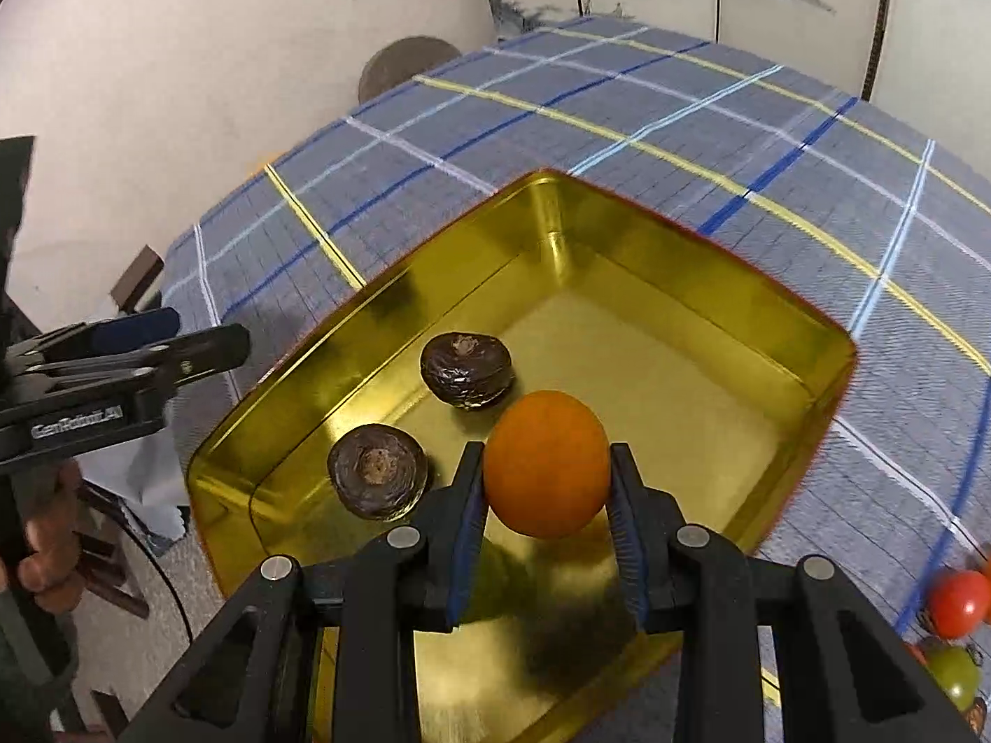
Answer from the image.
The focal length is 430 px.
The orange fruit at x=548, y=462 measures 32 millimeters across.
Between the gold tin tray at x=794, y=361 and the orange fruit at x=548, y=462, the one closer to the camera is the orange fruit.
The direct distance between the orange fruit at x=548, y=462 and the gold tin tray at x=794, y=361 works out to 132 millimeters.
